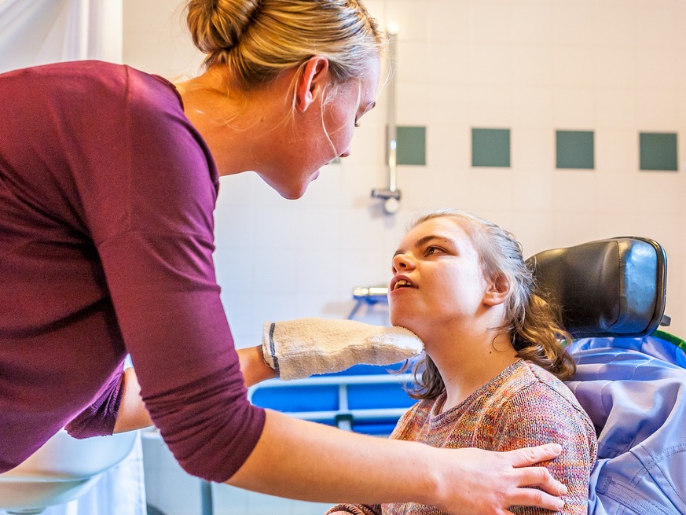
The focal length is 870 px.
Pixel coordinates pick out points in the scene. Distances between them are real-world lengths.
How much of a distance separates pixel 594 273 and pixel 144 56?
234 cm

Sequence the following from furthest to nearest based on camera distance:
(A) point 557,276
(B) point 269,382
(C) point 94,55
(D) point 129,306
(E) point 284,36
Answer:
(B) point 269,382, (C) point 94,55, (A) point 557,276, (E) point 284,36, (D) point 129,306

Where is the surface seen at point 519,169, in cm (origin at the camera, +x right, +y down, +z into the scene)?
(69, -35, 342)

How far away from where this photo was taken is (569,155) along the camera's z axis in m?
3.44

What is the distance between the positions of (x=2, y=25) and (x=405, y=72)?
1.64 m

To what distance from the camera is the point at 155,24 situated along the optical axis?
338cm

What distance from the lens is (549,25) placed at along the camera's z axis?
3.48 metres

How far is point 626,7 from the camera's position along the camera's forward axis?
3.51m

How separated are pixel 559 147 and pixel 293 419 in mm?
2725

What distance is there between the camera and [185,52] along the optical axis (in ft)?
11.0

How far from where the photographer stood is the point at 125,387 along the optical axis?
1311mm

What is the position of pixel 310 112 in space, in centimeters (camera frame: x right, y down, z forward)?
(-4, -19, 112)

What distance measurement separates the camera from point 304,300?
3.32m

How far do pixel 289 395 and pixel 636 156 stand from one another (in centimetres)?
167

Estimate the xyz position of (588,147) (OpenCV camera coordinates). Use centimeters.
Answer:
(98, -44, 344)

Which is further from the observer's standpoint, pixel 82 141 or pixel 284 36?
pixel 284 36

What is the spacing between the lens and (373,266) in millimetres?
3338

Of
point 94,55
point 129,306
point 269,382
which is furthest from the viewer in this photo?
point 269,382

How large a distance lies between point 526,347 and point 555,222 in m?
1.93

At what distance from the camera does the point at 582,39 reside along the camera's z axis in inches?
137

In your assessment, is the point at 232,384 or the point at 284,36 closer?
the point at 232,384

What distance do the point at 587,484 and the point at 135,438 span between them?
1.55 metres
